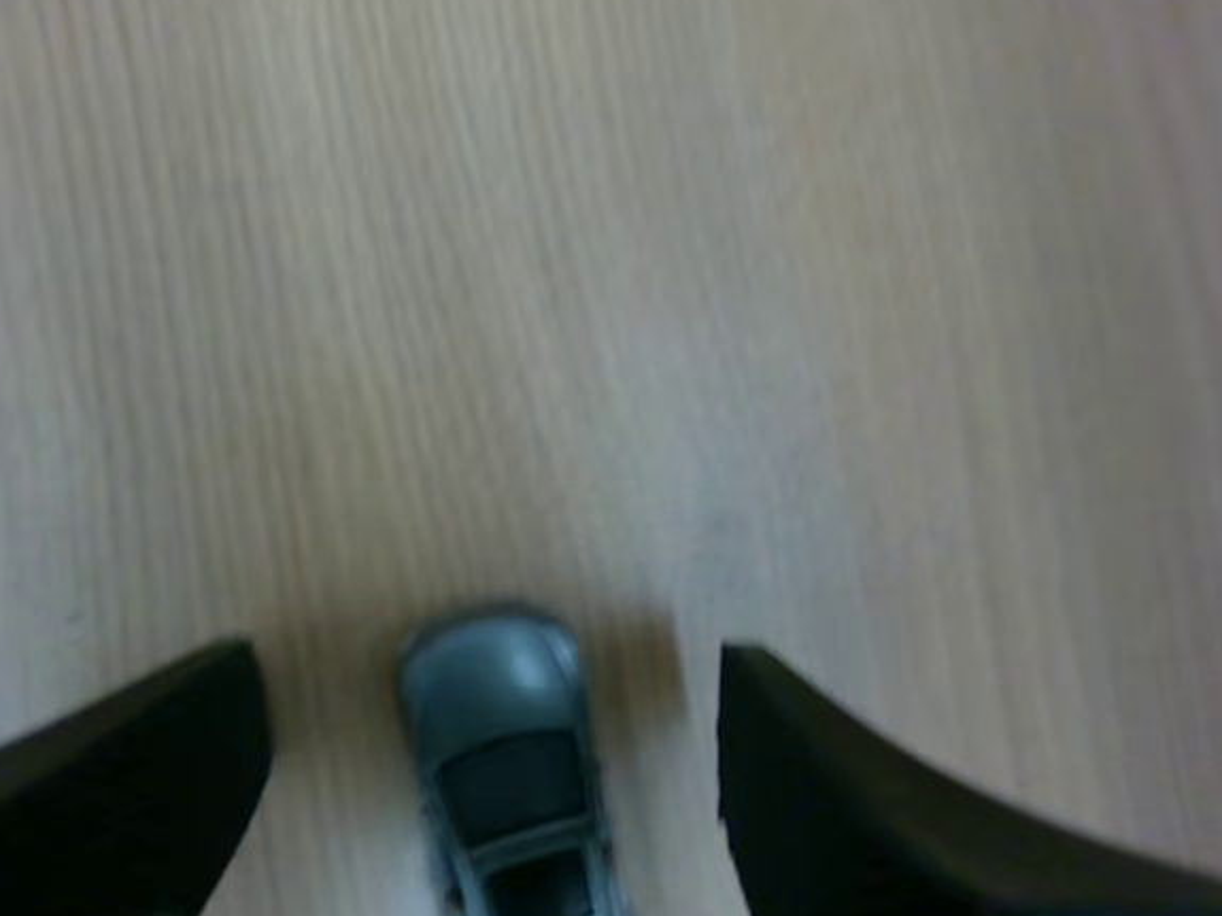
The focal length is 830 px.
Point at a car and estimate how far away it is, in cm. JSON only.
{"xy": [504, 768], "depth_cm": 10.8}
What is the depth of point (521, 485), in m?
0.129
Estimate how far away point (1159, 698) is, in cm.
15.0
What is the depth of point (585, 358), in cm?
13.2
